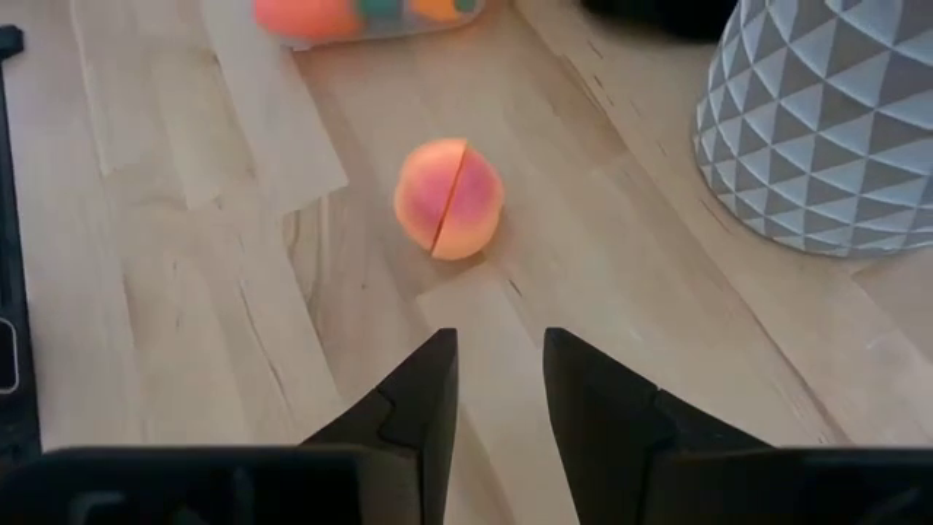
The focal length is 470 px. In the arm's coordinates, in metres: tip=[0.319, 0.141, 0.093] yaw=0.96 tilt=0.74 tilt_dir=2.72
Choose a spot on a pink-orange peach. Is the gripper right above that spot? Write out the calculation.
Pink-orange peach: at (448, 197)
Spot straight below the gripper: (528, 394)
Offset right in the image ≈ -0.029 m
Offset up in the image ≈ 0.078 m
Image right, in the arm's axes = (cos(yaw), sin(yaw)) = (cos(0.96), sin(0.96)) = (0.574, 0.819)
Image up, in the arm's axes = (-sin(yaw), cos(yaw)) = (-0.819, 0.574)
Move = offset right × image right + offset up × image up = -0.029 × (0.574, 0.819) + 0.078 × (-0.819, 0.574) = (-0.081, 0.021) m
Target = tip + move = (0.319, 0.141) + (-0.081, 0.021) = (0.238, 0.162) m
Length of the move = √((-0.081)² + 0.021²) = 0.084 m
Lined up (within 0.02 m)? 0.084 ≥ 0.02, so no
